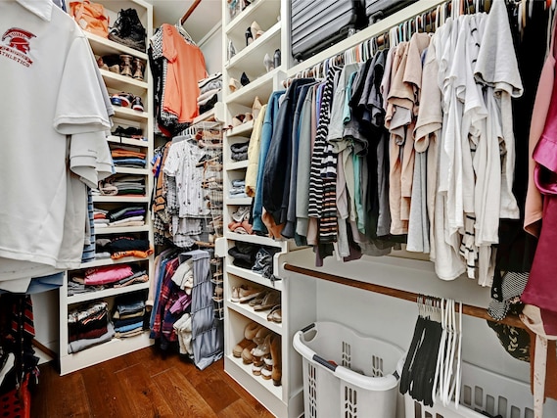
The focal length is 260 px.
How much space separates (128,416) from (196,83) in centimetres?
230

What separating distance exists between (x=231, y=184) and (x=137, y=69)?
4.20ft

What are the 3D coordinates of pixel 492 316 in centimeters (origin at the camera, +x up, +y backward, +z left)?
(-29, -70, -57)

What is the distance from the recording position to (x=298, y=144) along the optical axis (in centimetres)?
92

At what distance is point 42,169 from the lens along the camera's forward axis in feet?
2.48

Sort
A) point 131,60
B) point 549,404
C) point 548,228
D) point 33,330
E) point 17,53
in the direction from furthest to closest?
point 131,60
point 33,330
point 549,404
point 17,53
point 548,228

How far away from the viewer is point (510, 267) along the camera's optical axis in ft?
2.07

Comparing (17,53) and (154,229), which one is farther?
(154,229)

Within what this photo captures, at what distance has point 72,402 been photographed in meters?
1.45

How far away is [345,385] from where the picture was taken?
1005mm

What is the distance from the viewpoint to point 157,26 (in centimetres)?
239

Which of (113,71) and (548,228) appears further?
(113,71)

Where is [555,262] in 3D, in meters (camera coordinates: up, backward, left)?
(-0.10, -0.51, -0.52)

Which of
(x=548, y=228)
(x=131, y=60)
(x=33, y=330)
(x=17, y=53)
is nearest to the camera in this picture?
(x=548, y=228)

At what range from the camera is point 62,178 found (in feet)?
2.58

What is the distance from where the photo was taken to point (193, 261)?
1848mm

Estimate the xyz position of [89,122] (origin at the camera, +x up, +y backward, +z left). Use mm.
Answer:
(260, -783, 571)

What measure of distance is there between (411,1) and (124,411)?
2.27 m

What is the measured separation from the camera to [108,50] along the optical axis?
1.96 metres

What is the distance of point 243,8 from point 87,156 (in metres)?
1.40

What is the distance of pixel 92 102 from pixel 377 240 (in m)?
0.99

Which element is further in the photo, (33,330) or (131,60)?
(131,60)

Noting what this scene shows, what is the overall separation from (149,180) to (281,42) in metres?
1.46
